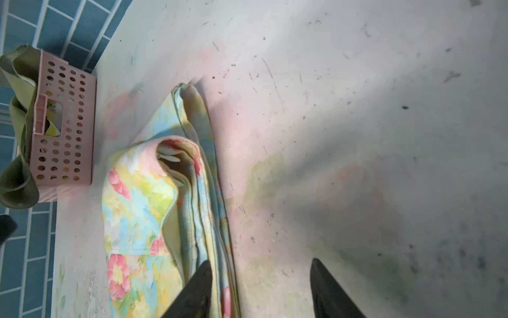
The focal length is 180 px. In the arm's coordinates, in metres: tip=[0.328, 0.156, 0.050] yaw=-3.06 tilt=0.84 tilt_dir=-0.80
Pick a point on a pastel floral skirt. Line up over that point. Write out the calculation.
Pastel floral skirt: pixel (166, 231)
Going straight down, the gripper lands at: (286, 251)
Error right in the picture ≈ -0.093 m
Error up in the picture ≈ 0.008 m
Picture right, in the arm's axes = (cos(yaw), sin(yaw)) = (cos(-3.06), sin(-3.06)) = (-0.997, -0.082)
Picture up, in the arm's axes = (-sin(yaw), cos(yaw)) = (0.082, -0.997)
Move = error right × picture right + error up × picture up = -0.093 × (-0.997, -0.082) + 0.008 × (0.082, -0.997) = (0.093, 0.000) m
New position = tip + move = (0.328, 0.156) + (0.093, 0.000) = (0.421, 0.156) m
Distance to move = √(0.093² + 0.000²) = 0.093 m
Already lined up (within 0.02 m)? 0.093 ≥ 0.02, so no
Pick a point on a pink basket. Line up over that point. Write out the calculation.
Pink basket: pixel (60, 157)
Going straight down, the gripper lands at: (286, 251)
Error right in the picture ≈ -0.436 m
Error up in the picture ≈ 0.102 m
Picture right, in the arm's axes = (cos(yaw), sin(yaw)) = (cos(-3.06), sin(-3.06)) = (-0.997, -0.082)
Picture up, in the arm's axes = (-sin(yaw), cos(yaw)) = (0.082, -0.997)
Move = error right × picture right + error up × picture up = -0.436 × (-0.997, -0.082) + 0.102 × (0.082, -0.997) = (0.443, -0.066) m
New position = tip + move = (0.328, 0.156) + (0.443, -0.066) = (0.771, 0.090) m
Distance to move = √(0.443² + (-0.066)²) = 0.448 m
Already lined up (within 0.02 m)? 0.448 ≥ 0.02, so no
